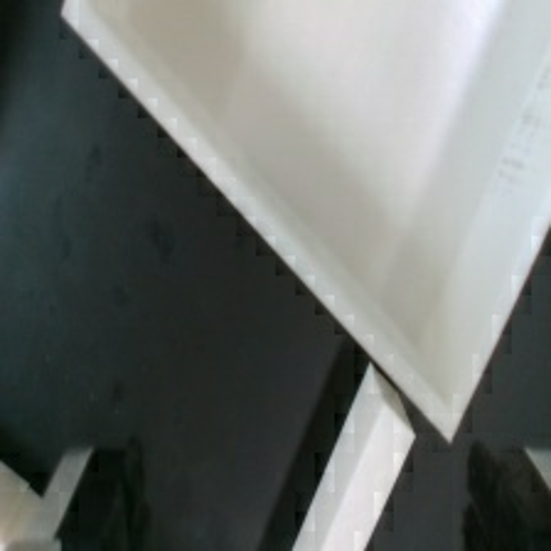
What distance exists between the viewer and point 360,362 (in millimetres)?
232

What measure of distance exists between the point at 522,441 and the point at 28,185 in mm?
302

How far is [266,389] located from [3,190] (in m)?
0.160

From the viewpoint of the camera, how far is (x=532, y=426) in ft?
0.786

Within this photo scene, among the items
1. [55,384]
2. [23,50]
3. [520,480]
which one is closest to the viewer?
[520,480]

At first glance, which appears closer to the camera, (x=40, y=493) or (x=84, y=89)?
(x=84, y=89)

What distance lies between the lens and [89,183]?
0.215 meters

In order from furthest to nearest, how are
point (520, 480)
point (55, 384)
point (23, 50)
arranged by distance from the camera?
point (55, 384)
point (23, 50)
point (520, 480)

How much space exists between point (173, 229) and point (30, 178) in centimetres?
7.8

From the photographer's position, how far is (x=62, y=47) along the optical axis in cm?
20.4

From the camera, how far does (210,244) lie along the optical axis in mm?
220

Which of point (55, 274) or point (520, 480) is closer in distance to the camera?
point (520, 480)

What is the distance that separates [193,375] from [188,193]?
0.061 metres

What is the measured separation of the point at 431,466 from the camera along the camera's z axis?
24.1 cm

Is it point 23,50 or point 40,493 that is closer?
point 23,50

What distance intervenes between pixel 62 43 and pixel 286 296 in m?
0.141

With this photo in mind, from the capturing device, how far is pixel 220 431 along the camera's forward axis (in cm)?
23.7

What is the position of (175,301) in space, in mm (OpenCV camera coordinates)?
(-60, 10, 225)

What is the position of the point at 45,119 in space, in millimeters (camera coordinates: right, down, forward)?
(-126, -46, 209)

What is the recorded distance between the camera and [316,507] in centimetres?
23.8

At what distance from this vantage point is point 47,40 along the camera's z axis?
8.03 inches

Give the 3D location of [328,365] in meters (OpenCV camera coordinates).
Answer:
(0.029, 0.032, 0.232)

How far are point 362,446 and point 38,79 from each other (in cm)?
20.5
